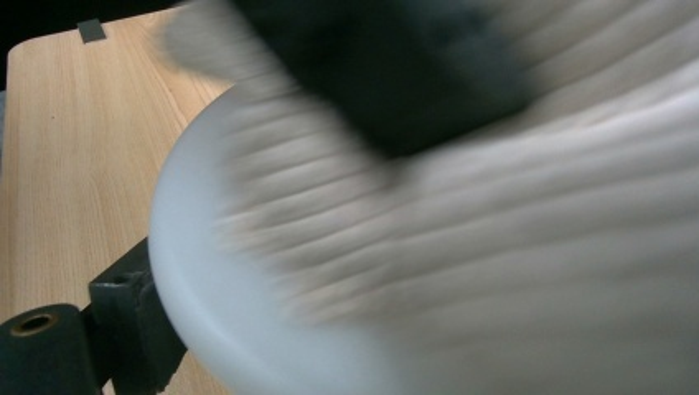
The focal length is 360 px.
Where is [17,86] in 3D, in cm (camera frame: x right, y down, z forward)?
(-27.6, -9.4, 29.7)

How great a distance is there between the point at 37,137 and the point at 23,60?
13.2 cm

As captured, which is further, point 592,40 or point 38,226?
point 38,226

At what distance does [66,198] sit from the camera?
216 millimetres

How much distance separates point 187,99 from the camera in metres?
0.281

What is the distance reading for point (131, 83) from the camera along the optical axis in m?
0.297

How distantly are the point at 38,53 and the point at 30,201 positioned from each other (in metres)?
0.207

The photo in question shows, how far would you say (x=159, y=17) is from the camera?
37.8cm

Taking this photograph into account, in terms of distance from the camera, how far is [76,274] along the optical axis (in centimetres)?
18.2

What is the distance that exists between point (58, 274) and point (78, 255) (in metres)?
0.012

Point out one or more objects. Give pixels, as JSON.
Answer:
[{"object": "blurred white plate", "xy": [248, 313]}]

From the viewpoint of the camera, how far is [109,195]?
217 millimetres

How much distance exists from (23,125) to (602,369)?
1.169ft

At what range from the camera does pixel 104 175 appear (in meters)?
0.228

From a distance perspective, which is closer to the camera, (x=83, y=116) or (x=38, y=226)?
(x=38, y=226)

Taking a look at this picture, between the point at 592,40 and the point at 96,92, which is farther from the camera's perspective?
the point at 96,92

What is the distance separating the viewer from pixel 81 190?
0.220 metres

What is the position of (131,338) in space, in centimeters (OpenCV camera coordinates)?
(-3.8, 2.4, 6.2)
